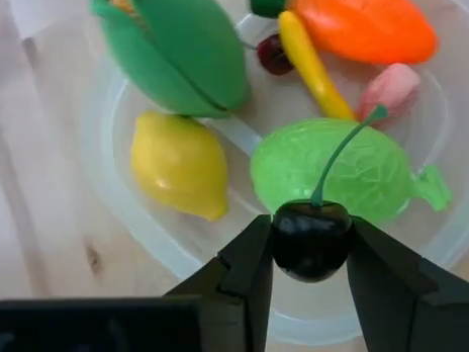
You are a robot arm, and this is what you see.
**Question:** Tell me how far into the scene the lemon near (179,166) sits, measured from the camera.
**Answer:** That's 6.7 in.

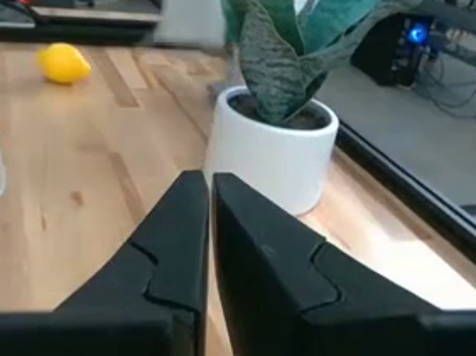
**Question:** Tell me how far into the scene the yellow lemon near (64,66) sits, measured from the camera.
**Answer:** That's 24.0 in.

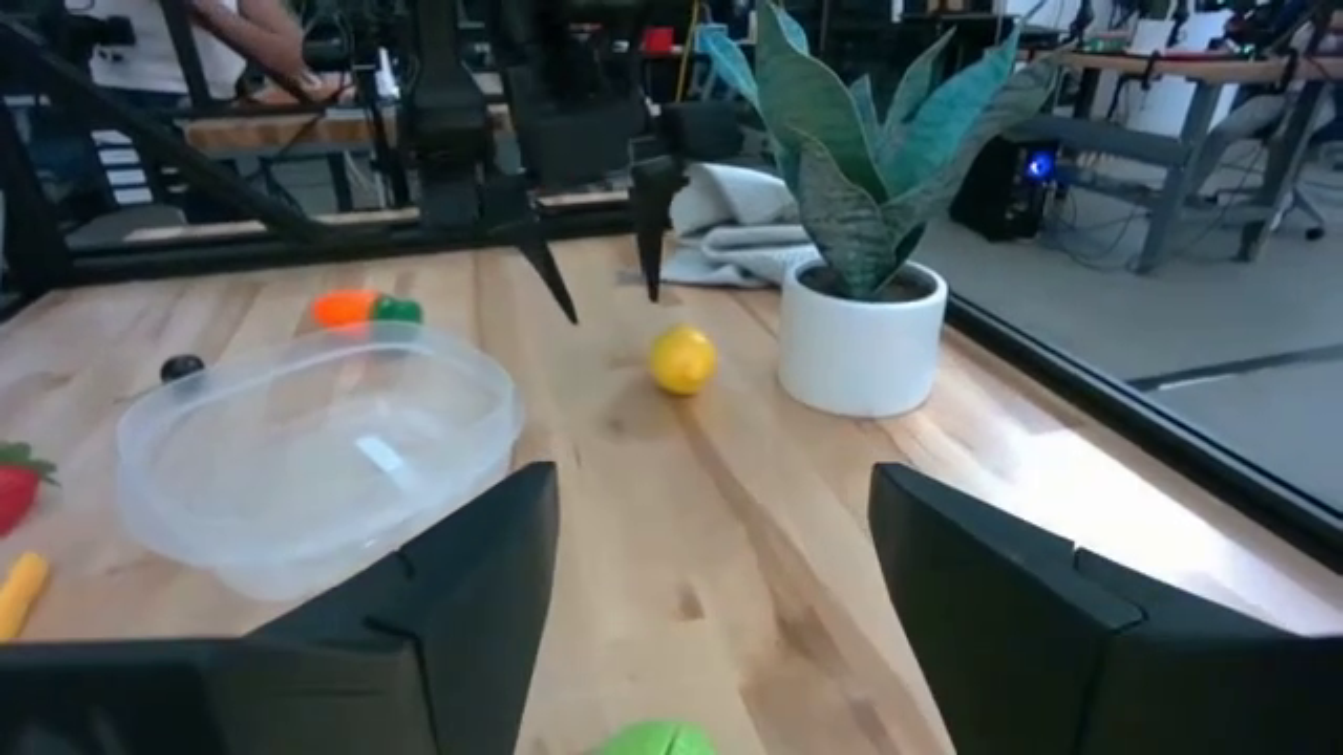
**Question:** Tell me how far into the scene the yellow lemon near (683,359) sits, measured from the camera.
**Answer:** That's 16.8 in.

